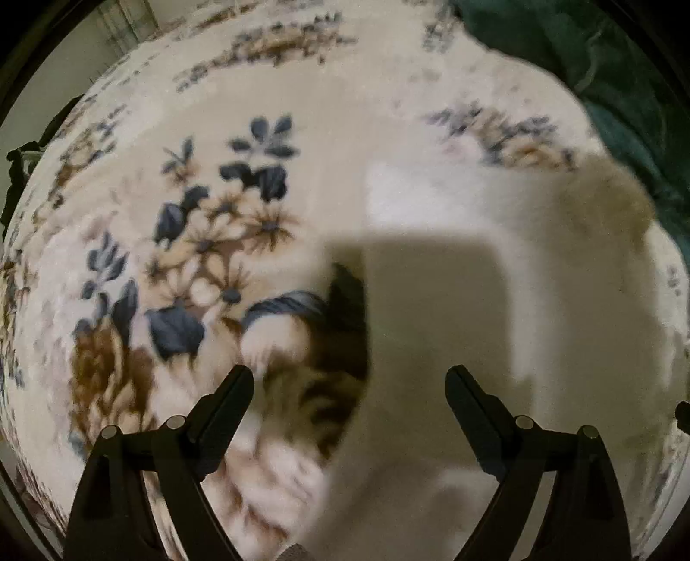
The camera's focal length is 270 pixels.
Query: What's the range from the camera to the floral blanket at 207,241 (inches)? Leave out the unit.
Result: 6
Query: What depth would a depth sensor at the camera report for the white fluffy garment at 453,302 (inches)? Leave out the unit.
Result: 6
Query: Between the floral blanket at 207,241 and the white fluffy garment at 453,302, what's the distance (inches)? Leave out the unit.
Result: 6
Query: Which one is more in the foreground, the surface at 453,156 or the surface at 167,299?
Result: surface at 167,299
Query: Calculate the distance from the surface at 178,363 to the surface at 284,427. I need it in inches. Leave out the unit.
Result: 3
